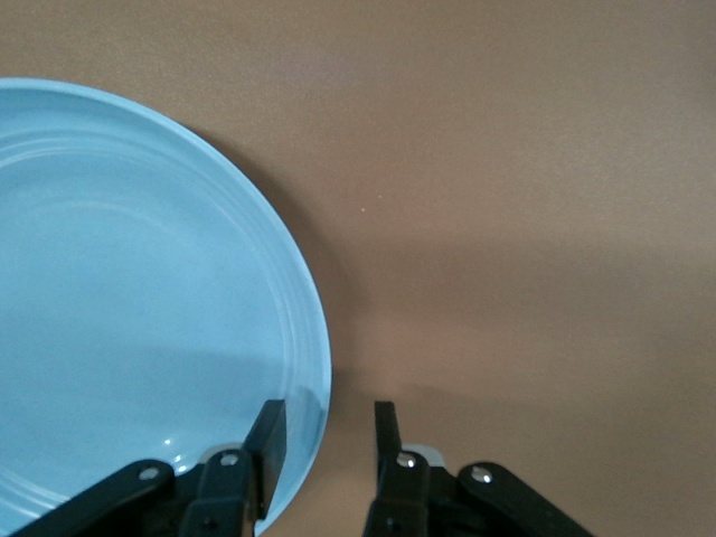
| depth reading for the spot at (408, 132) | 16.1 centimetres |
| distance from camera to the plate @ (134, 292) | 17.1 centimetres |
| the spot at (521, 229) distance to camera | 16.8 centimetres |
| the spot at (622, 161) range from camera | 16.2 centimetres |
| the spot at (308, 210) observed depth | 16.8 centimetres |
